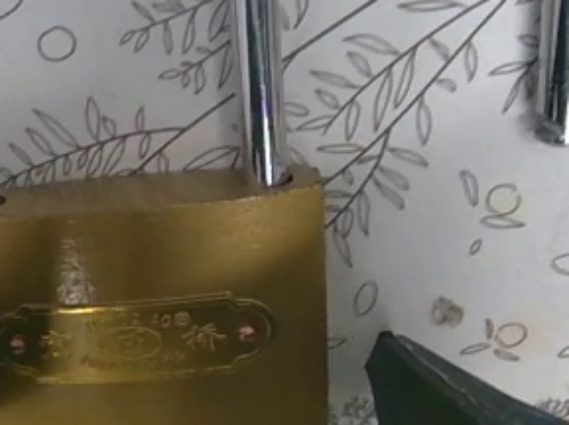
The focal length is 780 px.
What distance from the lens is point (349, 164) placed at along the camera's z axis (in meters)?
0.139

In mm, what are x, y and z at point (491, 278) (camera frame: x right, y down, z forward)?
(38, 12, 149)

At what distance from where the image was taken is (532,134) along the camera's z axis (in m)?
0.139

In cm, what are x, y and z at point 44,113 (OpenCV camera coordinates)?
(-4.2, -1.7, 13.1)

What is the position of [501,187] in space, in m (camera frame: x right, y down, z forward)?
(0.038, -0.004, 0.142)

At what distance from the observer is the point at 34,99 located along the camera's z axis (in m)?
0.130

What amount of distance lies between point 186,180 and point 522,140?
58 millimetres

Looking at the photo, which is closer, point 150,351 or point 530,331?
point 150,351

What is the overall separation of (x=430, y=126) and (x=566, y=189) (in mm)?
27

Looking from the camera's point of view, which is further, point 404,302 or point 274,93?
point 404,302

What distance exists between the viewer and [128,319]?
12.7 centimetres

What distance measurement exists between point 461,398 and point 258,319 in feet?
0.117

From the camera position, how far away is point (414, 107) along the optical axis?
0.136 m

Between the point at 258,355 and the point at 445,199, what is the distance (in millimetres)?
43

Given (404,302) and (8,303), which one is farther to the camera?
(404,302)

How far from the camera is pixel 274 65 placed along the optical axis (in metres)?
0.128

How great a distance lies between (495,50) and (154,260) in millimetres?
65

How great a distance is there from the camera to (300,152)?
137 millimetres

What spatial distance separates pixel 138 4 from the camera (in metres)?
0.126

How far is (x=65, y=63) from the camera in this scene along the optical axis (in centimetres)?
12.8
